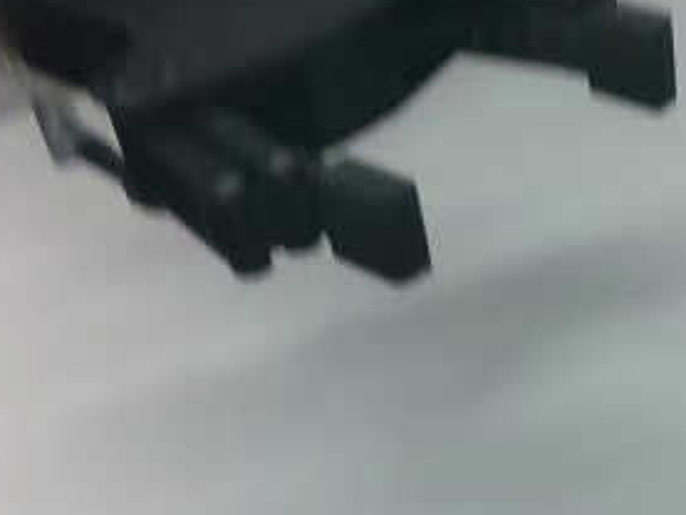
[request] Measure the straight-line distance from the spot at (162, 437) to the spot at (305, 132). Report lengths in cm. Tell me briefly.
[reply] The 3D distance between the spot at (162, 437) and the spot at (305, 132) comes to 19.0 centimeters.
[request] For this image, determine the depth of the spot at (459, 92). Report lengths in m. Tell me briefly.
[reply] The spot at (459, 92) sits 0.627 meters from the camera.
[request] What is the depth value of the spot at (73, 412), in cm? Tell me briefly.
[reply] The spot at (73, 412) sits 51.5 centimeters from the camera.
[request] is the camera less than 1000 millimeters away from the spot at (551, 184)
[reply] Yes
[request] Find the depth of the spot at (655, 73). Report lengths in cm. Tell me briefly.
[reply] The distance between the lens and the spot at (655, 73) is 32.6 centimeters.
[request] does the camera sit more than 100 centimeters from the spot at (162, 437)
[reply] No
